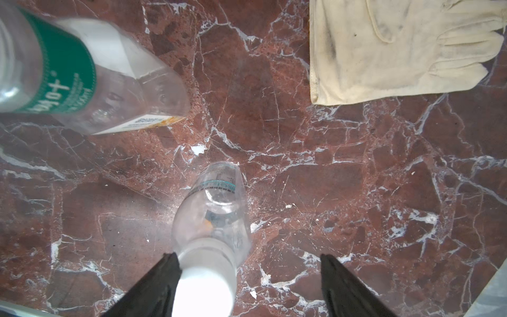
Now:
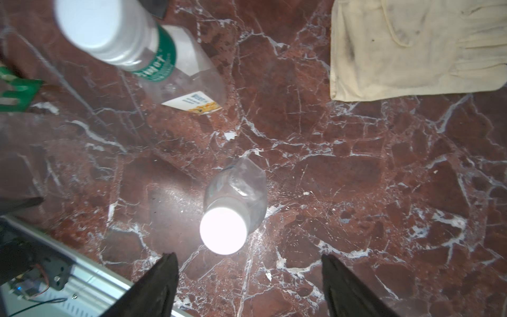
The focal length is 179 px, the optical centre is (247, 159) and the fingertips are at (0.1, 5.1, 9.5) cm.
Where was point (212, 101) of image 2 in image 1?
[169, 116]
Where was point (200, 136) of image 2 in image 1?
[162, 152]
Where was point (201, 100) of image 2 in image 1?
[151, 120]
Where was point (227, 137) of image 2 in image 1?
[195, 152]
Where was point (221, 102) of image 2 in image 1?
[184, 110]
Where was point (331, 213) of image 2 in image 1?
[314, 224]
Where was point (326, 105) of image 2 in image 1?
[306, 109]
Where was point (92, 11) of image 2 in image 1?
out of view
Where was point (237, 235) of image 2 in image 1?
out of view
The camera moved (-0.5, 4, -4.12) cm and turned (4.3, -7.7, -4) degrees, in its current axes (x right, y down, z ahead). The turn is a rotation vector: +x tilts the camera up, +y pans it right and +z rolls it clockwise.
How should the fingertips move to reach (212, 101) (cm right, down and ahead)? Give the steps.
Match in image 1: (169, 116)
Lens distortion: small
Corrected for the turn = (169, 116) rotated by (-4.3, 7.7, 4) degrees = (200, 127)
Parallax in y = 127 - 101 = 26 px
Pixels from centre = 127 - 159 = -32 px
Depth = (focal length × move down - pixels from centre × move ahead) / parallax = (179 × 4 - (-32) × (-4.12)) / 26 = (716 - 131.84) / 26 = 584.16 / 26 = 22.5 cm
Right of the camera ≈ -4.4 cm
Down from the camera ≈ -6.9 cm
From the fingertips = (right, down, depth) - fingertips = (-4.4, -6.9, 22.5) - (0.1, 5.1, 9.5) = (-4.5, -12.0, 13.0) cm
If I closed now, would that point be between the fingertips? no
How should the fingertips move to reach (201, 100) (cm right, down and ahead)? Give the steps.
Match in image 1: (151, 120)
Lens distortion: small
Corrected for the turn = (151, 120) rotated by (-4.3, 7.7, 4) degrees = (183, 130)
Parallax in y = 130 - 100 = 30 px
Pixels from centre = 130 - 159 = -29 px
Depth = (focal length × move down - pixels from centre × move ahead) / parallax = (179 × 4 - (-29) × (-4.12)) / 30 = (716 - 119.48) / 30 = 596.52 / 30 = 19.9 cm
Right of the camera ≈ -5.2 cm
Down from the camera ≈ -6.2 cm
From the fingertips = (right, down, depth) - fingertips = (-5.2, -6.2, 19.9) - (0.1, 5.1, 9.5) = (-5.3, -11.3, 10.4) cm
If I closed now, would that point be between the fingertips? no
